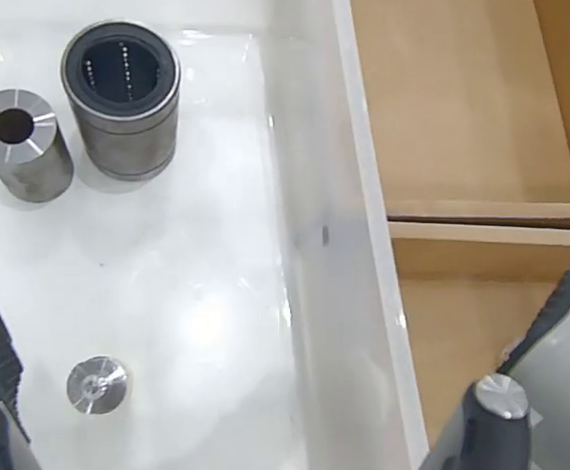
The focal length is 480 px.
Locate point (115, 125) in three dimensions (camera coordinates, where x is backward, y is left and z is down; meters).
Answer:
(-0.203, 0.074, -0.047)

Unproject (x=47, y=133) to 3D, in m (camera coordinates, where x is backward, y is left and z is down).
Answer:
(-0.211, 0.108, -0.046)

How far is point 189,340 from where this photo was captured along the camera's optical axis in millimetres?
252

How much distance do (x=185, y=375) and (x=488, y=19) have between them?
0.327 metres

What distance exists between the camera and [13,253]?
241 millimetres

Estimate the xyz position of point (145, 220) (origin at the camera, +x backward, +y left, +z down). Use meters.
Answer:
(-0.263, 0.079, -0.008)

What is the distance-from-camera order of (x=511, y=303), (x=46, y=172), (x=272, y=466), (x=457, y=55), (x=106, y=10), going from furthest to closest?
(x=457, y=55), (x=511, y=303), (x=106, y=10), (x=272, y=466), (x=46, y=172)

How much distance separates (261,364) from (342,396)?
0.181 feet

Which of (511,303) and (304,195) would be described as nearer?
(304,195)

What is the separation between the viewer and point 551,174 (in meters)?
0.335

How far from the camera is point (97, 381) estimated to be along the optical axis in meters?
0.191

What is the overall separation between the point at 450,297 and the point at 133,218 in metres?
0.191

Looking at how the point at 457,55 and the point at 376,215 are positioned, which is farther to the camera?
the point at 457,55

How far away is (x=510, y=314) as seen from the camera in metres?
0.299

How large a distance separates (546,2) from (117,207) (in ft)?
1.132

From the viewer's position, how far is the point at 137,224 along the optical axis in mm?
262

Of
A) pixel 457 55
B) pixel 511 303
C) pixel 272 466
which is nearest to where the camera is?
pixel 272 466

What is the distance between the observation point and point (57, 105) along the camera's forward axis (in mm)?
268

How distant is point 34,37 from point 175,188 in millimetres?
123

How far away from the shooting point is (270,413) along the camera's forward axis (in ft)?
0.828

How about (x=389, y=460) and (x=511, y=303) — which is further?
(x=511, y=303)

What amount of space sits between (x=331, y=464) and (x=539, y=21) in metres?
0.351

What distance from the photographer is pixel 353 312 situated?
0.671ft
